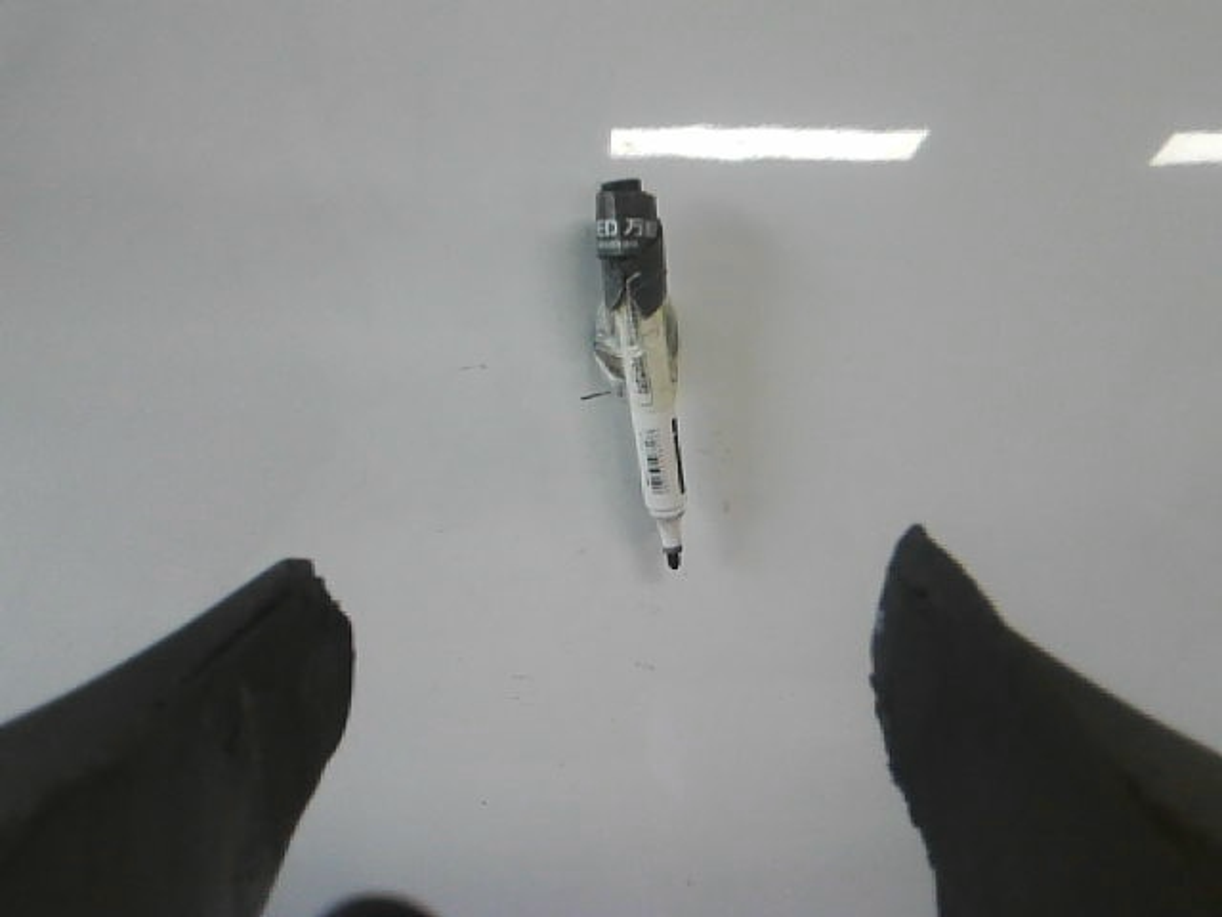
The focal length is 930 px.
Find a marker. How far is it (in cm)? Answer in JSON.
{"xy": [634, 325], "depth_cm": 30.7}
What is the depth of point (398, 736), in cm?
36.5
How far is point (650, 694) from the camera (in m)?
0.368
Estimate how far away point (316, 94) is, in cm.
30.9
